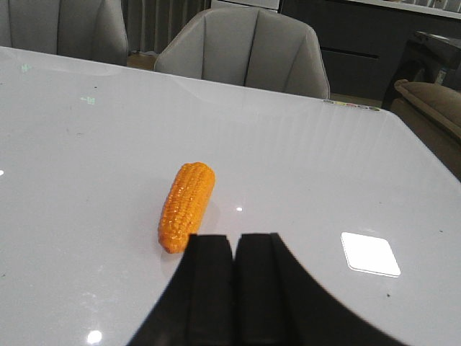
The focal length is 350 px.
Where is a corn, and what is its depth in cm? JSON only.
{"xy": [185, 206], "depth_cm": 35.7}
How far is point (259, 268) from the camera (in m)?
0.099
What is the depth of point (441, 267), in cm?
39.1
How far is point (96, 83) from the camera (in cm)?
74.5
